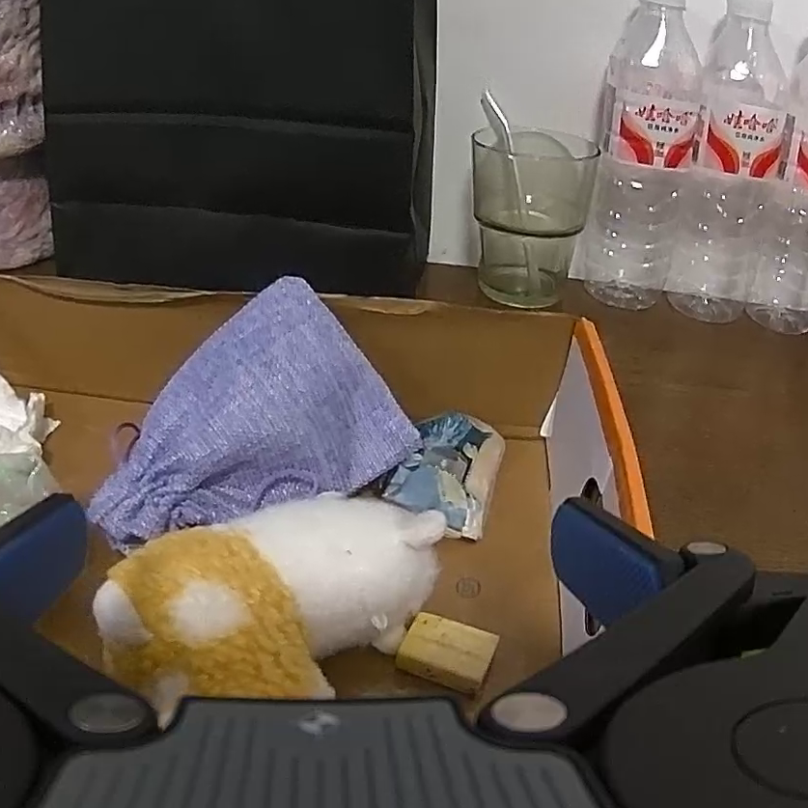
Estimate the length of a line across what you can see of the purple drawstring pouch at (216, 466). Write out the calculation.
Actual size ≈ 13.4 cm
Edge pixels: (113, 547), (362, 353)
Size in pixels = √((362 − 113)² + (547 − 353)²) = 316 px
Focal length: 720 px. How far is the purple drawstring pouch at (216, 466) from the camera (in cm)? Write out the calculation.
Depth = focal length × actual size / size in pixels = 720 × 13.4 / 316 = 30.5 cm
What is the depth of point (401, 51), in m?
0.368
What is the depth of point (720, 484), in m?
0.314
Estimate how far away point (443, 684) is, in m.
0.226
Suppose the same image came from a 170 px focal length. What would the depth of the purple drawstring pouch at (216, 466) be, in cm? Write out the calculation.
Depth = focal length × actual size / size in pixels = 170 × 13.4 / 316 = 7.2 cm
